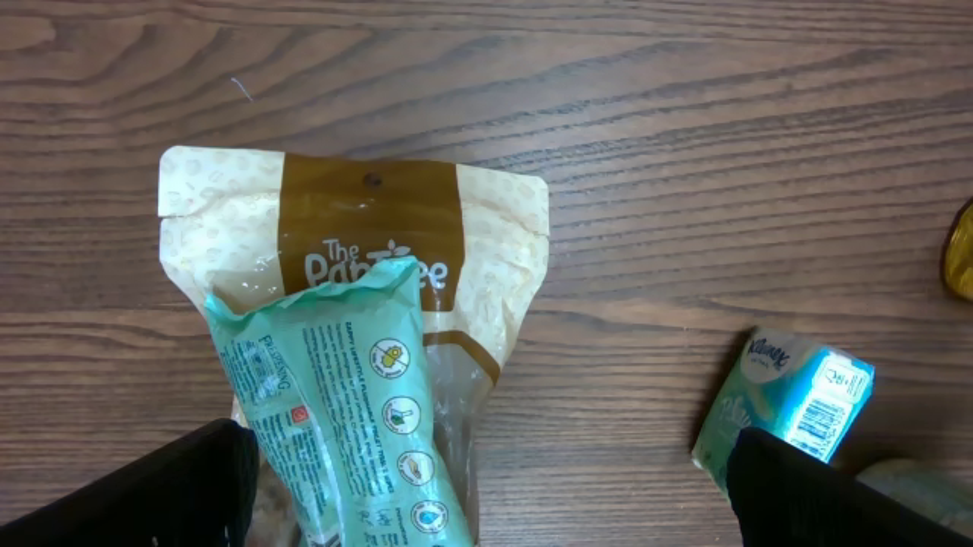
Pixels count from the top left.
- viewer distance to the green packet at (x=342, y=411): 0.161 m
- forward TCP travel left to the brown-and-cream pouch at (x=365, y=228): 0.102 m
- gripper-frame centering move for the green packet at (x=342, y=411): 0.047 m left and 0.038 m down
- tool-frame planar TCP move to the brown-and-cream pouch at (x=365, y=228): 0.045 m left and 0.006 m up
